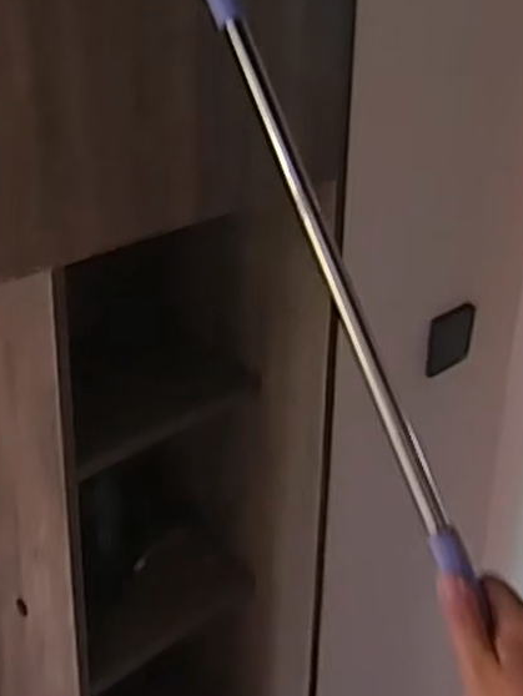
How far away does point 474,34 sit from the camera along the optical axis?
1.246 meters

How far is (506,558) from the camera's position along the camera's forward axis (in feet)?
5.044

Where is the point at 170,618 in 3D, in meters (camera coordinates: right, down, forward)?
(-0.135, 0.382, 1.391)

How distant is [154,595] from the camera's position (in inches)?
54.37

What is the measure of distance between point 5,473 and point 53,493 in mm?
127

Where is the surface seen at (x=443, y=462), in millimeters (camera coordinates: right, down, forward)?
(289, 175, 1537)

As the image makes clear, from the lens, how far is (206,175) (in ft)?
2.859

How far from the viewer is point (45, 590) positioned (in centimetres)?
121.1

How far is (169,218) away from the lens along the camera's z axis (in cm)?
86.9

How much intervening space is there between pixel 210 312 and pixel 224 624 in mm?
499

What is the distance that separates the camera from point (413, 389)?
152.0cm

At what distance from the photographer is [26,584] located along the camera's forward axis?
1244 millimetres

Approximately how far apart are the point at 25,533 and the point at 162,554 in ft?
0.803

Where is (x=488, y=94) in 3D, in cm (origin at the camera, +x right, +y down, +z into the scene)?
(32.0, -35.9, 127.0)

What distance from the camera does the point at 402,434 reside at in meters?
0.589
